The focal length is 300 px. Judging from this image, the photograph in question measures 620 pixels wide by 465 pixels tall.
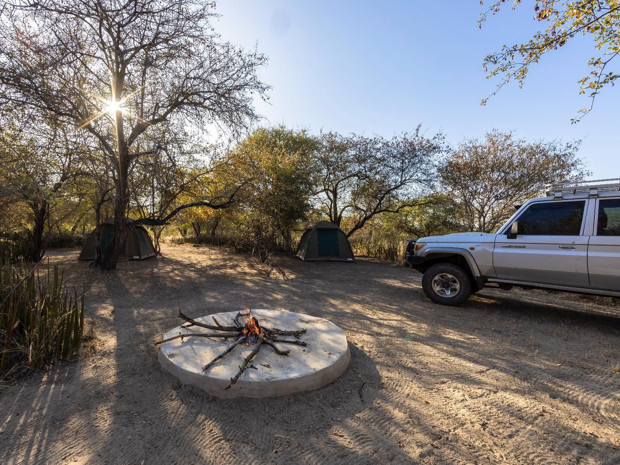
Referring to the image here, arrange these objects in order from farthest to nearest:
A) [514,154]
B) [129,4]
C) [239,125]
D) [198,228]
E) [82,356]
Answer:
[198,228] > [514,154] > [239,125] > [129,4] > [82,356]

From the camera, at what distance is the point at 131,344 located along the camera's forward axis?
12.8 ft

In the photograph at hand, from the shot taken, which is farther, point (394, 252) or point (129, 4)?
point (394, 252)

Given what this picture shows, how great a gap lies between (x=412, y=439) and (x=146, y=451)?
191 centimetres

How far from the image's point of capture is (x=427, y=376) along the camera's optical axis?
313 cm

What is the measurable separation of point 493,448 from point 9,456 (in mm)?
3380

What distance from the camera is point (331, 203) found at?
1627cm

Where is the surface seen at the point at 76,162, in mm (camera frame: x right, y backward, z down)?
(-6424, -8133, -1927)

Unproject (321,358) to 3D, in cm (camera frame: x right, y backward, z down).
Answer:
(12, -311, 133)

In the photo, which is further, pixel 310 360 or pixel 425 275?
pixel 425 275

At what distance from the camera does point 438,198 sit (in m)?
13.7

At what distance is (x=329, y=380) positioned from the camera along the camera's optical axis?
117 inches

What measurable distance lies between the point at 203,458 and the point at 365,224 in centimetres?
1595

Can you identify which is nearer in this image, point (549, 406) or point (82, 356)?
point (549, 406)

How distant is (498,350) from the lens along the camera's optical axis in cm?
381

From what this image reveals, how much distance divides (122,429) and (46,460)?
1.44ft

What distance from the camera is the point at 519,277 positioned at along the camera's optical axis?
5102 mm

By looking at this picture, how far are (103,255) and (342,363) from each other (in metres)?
9.18

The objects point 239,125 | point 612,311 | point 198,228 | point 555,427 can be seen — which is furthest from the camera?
point 198,228

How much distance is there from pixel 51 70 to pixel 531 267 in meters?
10.9

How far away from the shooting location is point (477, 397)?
2744 mm

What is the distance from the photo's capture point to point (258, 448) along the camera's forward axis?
2135 mm

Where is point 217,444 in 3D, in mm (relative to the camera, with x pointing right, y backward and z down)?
(-679, -2170, 1552)
